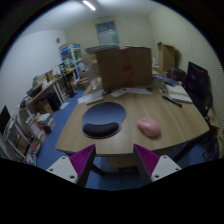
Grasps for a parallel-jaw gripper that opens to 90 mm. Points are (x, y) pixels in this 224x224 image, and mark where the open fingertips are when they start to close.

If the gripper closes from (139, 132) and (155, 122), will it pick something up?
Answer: Yes

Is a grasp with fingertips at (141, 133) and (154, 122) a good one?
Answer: Yes

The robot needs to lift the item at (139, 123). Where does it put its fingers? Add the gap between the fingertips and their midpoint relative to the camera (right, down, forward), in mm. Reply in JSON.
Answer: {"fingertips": [[142, 135], [160, 127]], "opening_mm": 88, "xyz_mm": [156, 76, 310]}

